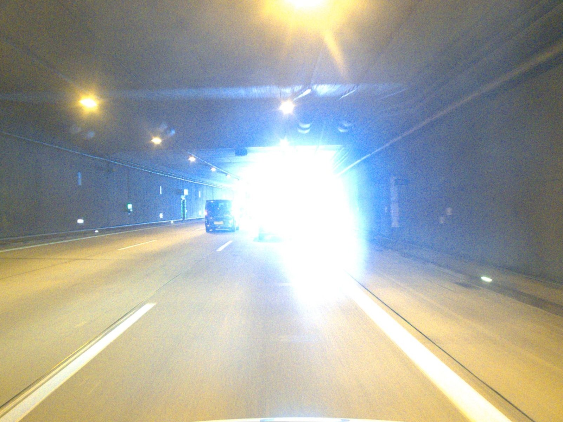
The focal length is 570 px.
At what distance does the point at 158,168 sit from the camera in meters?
48.4

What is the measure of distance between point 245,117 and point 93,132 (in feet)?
24.5

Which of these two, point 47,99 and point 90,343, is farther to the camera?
point 47,99

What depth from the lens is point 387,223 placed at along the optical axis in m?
26.8

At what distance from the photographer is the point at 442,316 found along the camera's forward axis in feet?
27.2

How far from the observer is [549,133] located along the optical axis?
1077 centimetres

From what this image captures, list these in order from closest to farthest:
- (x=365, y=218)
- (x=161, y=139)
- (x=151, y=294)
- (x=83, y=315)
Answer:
(x=83, y=315), (x=151, y=294), (x=161, y=139), (x=365, y=218)

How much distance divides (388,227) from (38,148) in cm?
1656

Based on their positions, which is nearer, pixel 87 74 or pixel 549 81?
pixel 549 81

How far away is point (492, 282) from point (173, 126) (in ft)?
63.1

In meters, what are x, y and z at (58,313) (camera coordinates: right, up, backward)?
(-3.18, -1.39, -8.08)

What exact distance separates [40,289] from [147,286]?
6.35ft

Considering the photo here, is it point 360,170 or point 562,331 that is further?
point 360,170

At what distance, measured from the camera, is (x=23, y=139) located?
79.7 feet

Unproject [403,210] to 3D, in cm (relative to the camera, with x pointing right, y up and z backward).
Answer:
(500, 1, -2336)

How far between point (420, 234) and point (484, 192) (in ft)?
21.4

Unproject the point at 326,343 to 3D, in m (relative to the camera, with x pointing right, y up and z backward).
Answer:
(0.51, -1.44, -6.50)

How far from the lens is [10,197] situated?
23.2 meters

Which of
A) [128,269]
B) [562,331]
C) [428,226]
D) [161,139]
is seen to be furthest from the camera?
[161,139]

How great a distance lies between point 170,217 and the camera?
54720 millimetres

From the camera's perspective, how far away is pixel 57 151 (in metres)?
28.3

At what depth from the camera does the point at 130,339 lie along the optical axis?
6.60 meters

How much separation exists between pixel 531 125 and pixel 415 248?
892cm
